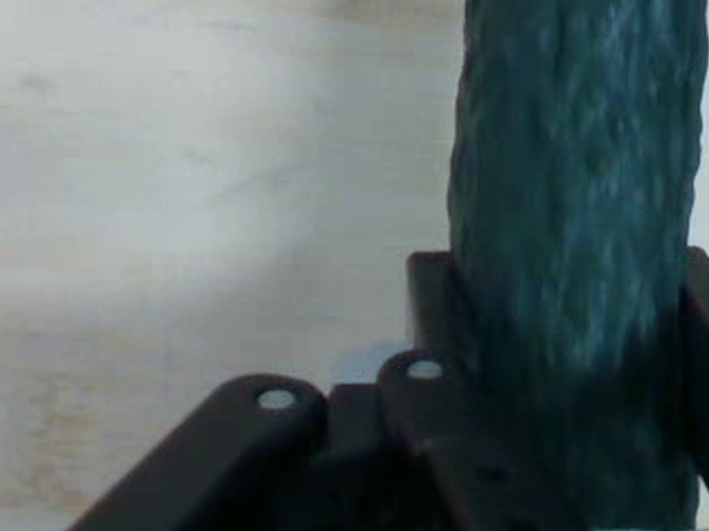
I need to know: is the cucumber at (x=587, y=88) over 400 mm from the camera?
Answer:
No
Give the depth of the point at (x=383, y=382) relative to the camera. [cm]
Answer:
Approximately 15.0 cm
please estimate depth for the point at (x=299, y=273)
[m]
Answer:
Approximately 0.250 m
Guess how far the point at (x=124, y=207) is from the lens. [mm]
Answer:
Approximately 247 mm
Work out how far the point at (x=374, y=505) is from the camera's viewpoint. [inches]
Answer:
Approximately 5.9 in
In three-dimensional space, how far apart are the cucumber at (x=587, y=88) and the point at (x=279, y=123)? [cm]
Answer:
Approximately 9.4 cm
